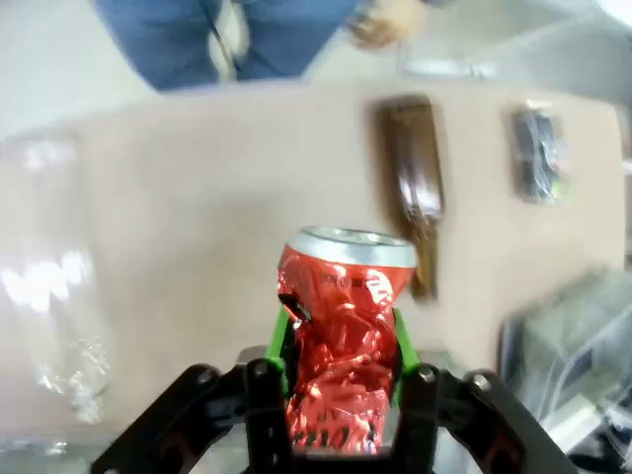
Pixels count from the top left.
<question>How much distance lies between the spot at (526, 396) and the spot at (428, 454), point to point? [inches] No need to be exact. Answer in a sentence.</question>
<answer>Measured point to point, the spot at (526, 396) and the spot at (428, 454) are 15 in apart.</answer>
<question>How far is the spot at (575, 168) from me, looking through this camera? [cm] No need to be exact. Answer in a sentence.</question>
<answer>The range from the camera to the spot at (575, 168) is 40 cm.</answer>
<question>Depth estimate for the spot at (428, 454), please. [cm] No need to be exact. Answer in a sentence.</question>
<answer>The camera sees the spot at (428, 454) at a depth of 7 cm.</answer>
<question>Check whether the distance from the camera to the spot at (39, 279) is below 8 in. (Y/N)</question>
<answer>N</answer>
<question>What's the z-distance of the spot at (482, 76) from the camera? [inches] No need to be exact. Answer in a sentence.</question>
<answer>The spot at (482, 76) lies at roughly 49 in from the camera.</answer>
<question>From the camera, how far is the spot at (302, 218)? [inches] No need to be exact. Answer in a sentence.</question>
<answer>The z-distance from the camera to the spot at (302, 218) is 12 in.</answer>
